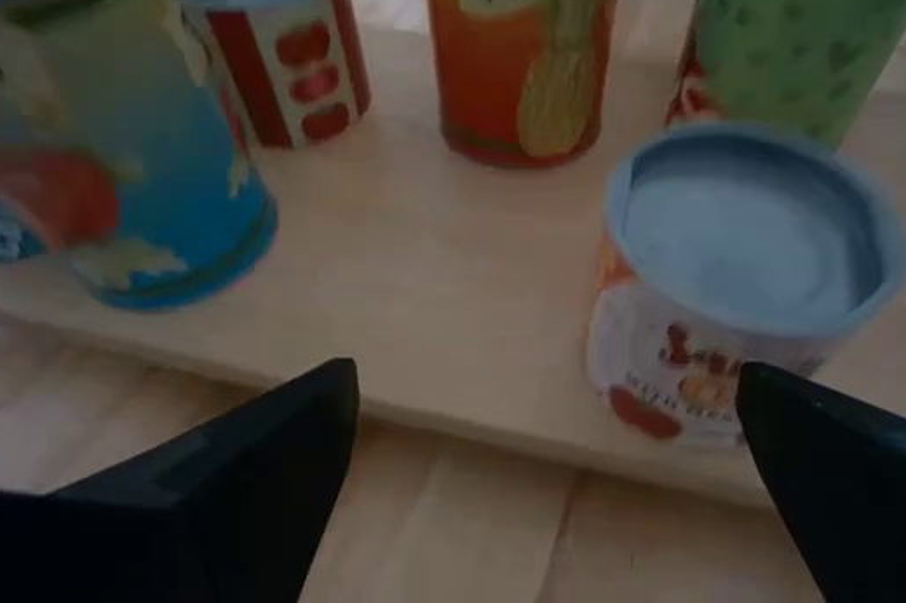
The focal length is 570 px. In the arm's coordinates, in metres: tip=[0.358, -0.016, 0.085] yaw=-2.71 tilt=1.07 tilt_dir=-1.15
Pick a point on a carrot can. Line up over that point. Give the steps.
Carrot can: pixel (518, 25)
Going straight down, the gripper lands at: (535, 549)
Gap right in the picture ~ -0.008 m
Gap up in the picture ~ 0.126 m
Picture right, in the arm's axes = (cos(yaw), sin(yaw)) = (cos(-2.71), sin(-2.71)) = (-0.908, -0.418)
Picture up, in the arm's axes = (-sin(yaw), cos(yaw)) = (0.418, -0.908)
Move = gap right * picture right + gap up * picture up = -0.008 * (-0.908, -0.418) + 0.126 * (0.418, -0.908) = (0.060, -0.111) m
Target = tip + move = (0.358, -0.016) + (0.060, -0.111) = (0.418, -0.127) m
Distance to move = sqrt(0.060**2 + (-0.111)**2) = 0.126 m
Lined up already (within 0.02 m)? 0.126 >= 0.02, so no
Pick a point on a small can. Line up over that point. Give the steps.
Small can: pixel (274, 21)
Going straight down, the gripper lands at: (535, 549)
Gap right in the picture ~ -0.092 m
Gap up in the picture ~ 0.140 m
Picture right, in the arm's axes = (cos(yaw), sin(yaw)) = (cos(-2.71), sin(-2.71)) = (-0.908, -0.418)
Picture up, in the arm's axes = (-sin(yaw), cos(yaw)) = (0.418, -0.908)
Move = gap right * picture right + gap up * picture up = -0.092 * (-0.908, -0.418) + 0.140 * (0.418, -0.908) = (0.142, -0.089) m
Target = tip + move = (0.358, -0.016) + (0.142, -0.089) = (0.500, -0.105) m
Distance to move = sqrt(0.142**2 + (-0.089)**2) = 0.168 m
Lined up already (within 0.02 m)? 0.168 >= 0.02, so no
